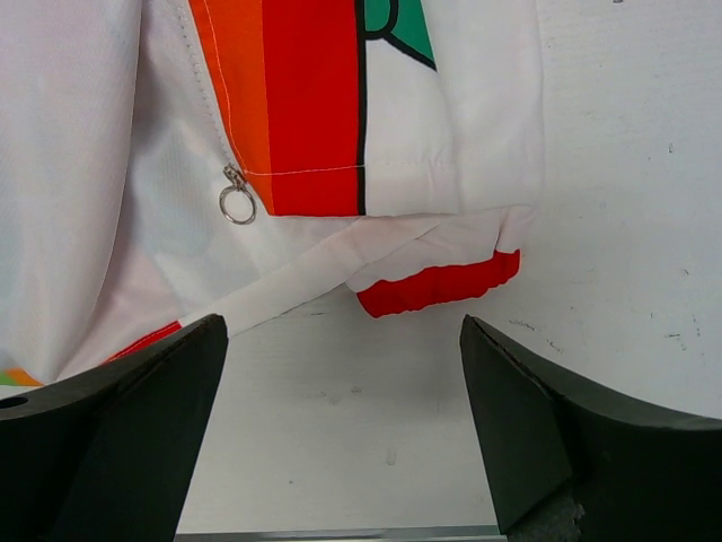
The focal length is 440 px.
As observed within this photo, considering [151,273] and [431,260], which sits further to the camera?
[151,273]

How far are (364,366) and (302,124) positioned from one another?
141mm

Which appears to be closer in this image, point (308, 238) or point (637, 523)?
point (637, 523)

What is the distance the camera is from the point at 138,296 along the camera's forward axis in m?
0.25

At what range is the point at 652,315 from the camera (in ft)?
0.79

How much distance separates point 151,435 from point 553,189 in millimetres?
208

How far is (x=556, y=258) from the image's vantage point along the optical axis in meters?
0.23

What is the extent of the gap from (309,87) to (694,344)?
0.25 meters

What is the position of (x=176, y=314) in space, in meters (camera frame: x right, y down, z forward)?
(-0.106, 0.021, 0.253)

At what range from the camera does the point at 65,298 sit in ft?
0.83

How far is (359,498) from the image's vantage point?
0.938ft

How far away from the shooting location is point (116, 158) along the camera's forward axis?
225 millimetres

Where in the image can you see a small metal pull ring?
(237, 204)

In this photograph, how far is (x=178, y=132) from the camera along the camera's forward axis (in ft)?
0.73

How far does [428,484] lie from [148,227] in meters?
0.23

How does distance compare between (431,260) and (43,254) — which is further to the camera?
(43,254)

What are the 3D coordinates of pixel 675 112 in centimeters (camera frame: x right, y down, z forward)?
(15.2, -8.0, 21.1)

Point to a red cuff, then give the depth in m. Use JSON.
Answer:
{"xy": [440, 285], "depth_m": 0.218}

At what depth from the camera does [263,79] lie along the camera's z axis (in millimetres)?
174
